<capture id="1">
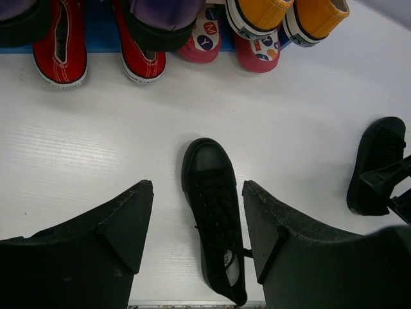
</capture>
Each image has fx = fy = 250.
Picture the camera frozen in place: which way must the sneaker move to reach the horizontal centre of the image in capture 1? Right
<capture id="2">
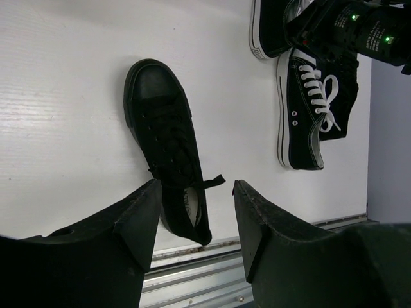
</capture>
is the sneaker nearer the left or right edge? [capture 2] Right
